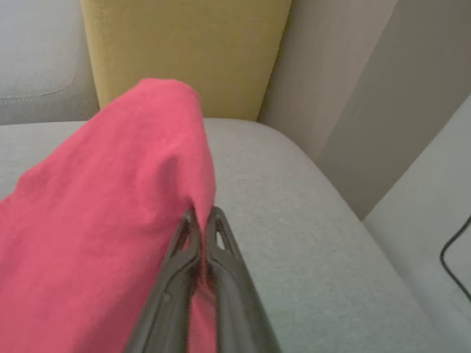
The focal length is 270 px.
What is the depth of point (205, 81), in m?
0.444
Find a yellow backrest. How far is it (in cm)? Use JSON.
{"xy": [189, 31], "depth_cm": 38.1}
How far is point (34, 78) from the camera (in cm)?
46.8
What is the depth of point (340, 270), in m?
0.233
